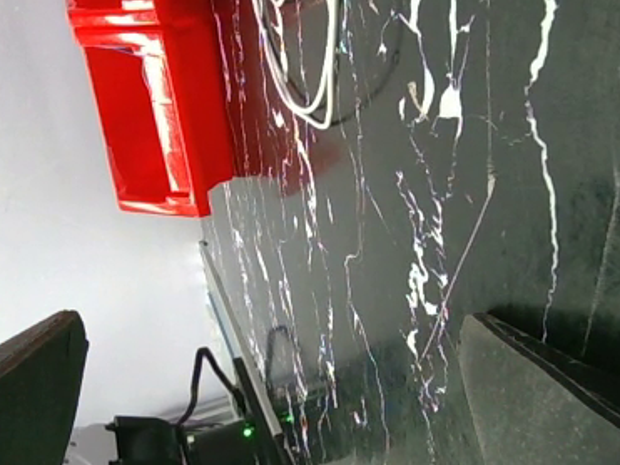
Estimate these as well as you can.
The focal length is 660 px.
Out of the surface at <278, 316> and the surface at <323, 141>, which one is the farther away? surface at <278, 316>
Estimate the distance between the camera and the surface at <595, 285>. Use meters. No need to be exact. Leave out the unit. 0.11
In this picture, how far from the camera is the surface at <542, 221>, in meters? No need to be exact. Leave out the unit. 0.12
